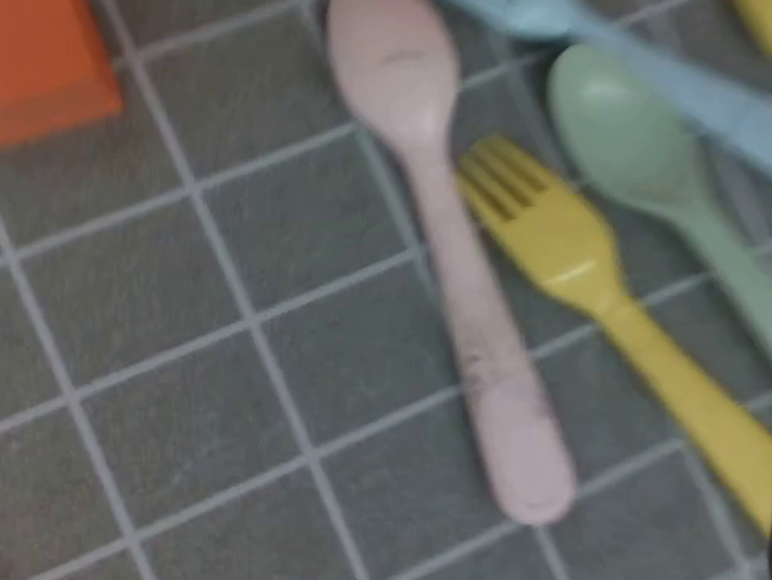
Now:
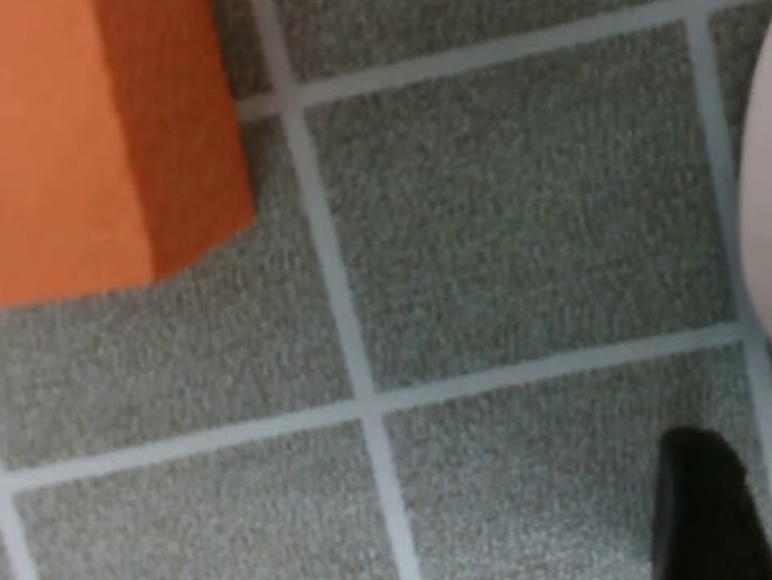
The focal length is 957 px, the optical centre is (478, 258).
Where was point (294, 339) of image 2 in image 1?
[151, 163]
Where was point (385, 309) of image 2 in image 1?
[193, 143]
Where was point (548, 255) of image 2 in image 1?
[263, 108]
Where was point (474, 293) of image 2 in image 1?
[232, 129]
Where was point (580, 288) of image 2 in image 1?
[280, 120]
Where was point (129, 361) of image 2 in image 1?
[72, 186]
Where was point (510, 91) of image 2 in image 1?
[232, 41]
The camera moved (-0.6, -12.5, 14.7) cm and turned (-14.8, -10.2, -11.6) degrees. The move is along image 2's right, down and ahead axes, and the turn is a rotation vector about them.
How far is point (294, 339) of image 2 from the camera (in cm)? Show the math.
Same point in image 1: (151, 163)
Lens distortion: small
Without the rotation = (151, 163) rotated by (14.8, 10.2, 11.6) degrees = (368, -138)
Disparity in y = -138 - 339 = -477 px
Pixels from centre = -138 - 258 = -396 px
Depth = (focal length * move down - pixels from centre * move ahead) / disparity = (957 * (-12.5) - (-396) * 14.7) / (-477) = (-11962.5 - (-5821.2)) / (-477) = -6141.3 / (-477) = 12.9 cm
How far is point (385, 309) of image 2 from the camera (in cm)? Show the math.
Same point in image 1: (193, 143)
Lens distortion: small
Without the rotation = (193, 143) rotated by (14.8, 10.2, 11.6) degrees = (412, -153)
Disparity in y = -153 - 309 = -462 px
Pixels from centre = -153 - 258 = -411 px
Depth = (focal length * move down - pixels from centre * move ahead) / disparity = (957 * (-12.5) - (-411) * 14.7) / (-462) = (-11962.5 - (-6041.7)) / (-462) = -5920.8 / (-462) = 12.8 cm
